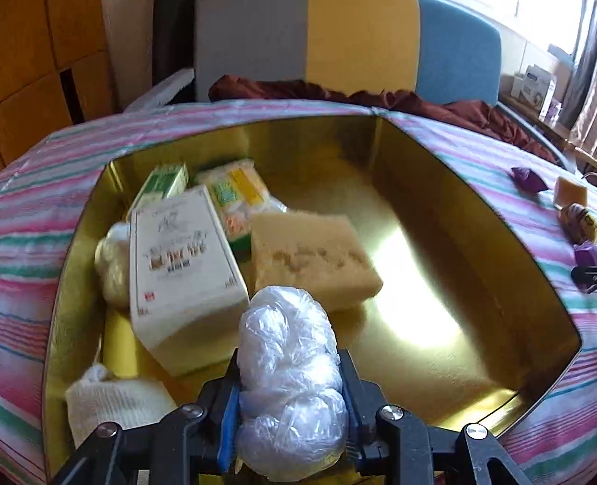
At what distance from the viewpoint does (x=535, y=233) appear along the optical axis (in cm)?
24.6

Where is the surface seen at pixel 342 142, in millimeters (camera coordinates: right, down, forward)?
(46, -105, 285)

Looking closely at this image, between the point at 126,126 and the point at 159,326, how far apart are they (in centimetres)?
45.7

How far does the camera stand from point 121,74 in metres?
0.992

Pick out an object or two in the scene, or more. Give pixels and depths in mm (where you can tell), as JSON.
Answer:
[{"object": "gold-lined box", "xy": [455, 253], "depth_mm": 207}, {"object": "white carton", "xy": [180, 263], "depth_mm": 124}, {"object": "crumpled clear plastic bag", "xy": [290, 375]}, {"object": "yellow snack pack", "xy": [238, 197], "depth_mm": 209}, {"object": "green-and-white carton", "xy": [163, 183], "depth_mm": 214}, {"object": "chair", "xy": [338, 33]}]

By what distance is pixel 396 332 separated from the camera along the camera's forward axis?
162mm

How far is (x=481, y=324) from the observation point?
0.164m

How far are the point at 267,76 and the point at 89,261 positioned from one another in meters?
0.893

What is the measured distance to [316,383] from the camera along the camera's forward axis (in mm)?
82

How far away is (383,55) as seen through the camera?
0.782 m

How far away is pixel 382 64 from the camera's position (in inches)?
31.54

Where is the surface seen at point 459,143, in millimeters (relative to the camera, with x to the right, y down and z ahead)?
(252, -165, 387)

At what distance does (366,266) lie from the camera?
15.8cm

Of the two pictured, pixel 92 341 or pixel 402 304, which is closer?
pixel 92 341

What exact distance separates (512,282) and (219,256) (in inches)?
7.39

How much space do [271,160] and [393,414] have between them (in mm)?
253

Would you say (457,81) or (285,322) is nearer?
(285,322)

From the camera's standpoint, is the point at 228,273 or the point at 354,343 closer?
the point at 228,273
